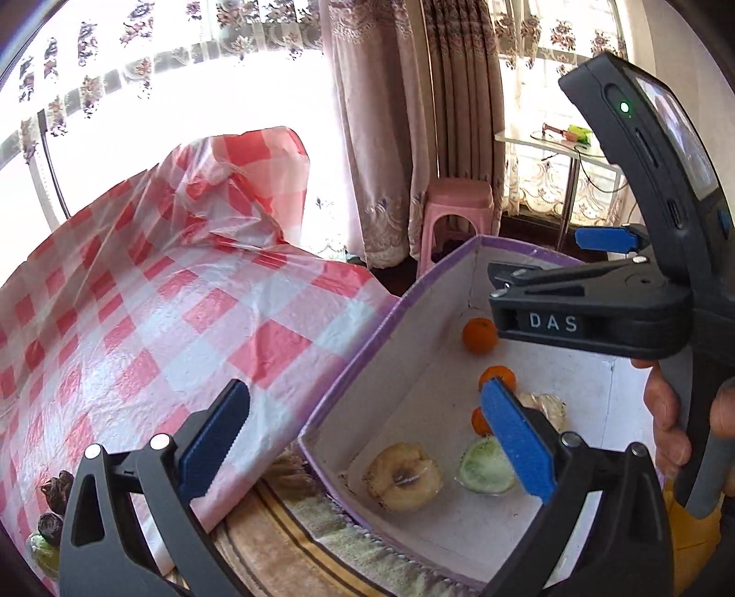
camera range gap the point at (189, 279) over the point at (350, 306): 8.0 centimetres
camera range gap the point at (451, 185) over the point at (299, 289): 81.3 centimetres
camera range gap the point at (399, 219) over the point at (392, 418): 85.0 centimetres
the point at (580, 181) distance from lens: 119.3 centimetres
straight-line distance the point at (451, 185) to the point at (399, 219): 27.7 centimetres
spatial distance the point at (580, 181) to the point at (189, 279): 185.6 centimetres
